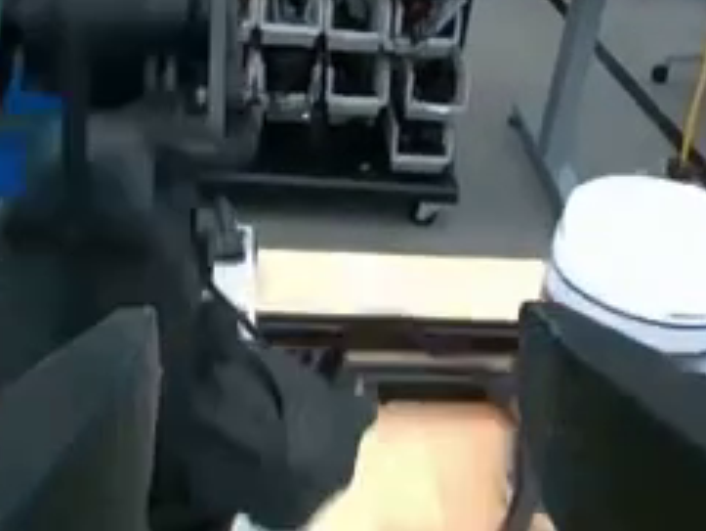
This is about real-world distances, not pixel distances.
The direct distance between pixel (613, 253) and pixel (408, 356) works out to 244 mm.
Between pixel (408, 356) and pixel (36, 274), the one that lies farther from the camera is pixel (408, 356).
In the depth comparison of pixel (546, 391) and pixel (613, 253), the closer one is pixel (546, 391).
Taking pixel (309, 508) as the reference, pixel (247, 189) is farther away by 2196 mm.
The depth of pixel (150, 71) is 293 mm.
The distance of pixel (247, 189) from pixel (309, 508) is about 2231 mm.
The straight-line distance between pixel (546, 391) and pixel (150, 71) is 222 mm.
